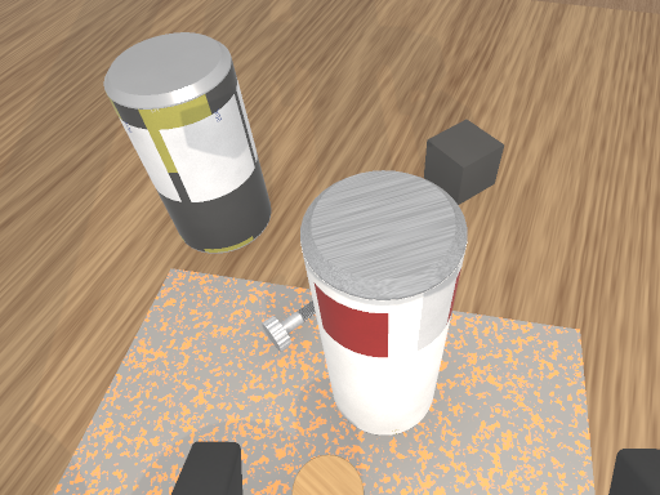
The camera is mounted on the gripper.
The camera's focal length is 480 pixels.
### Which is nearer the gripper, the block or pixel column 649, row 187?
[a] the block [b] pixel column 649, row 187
a

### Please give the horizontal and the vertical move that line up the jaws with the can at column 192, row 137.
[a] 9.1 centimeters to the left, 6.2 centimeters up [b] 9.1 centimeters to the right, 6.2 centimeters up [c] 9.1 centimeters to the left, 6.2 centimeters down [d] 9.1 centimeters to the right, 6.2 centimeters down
a

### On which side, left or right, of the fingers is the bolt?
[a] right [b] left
b

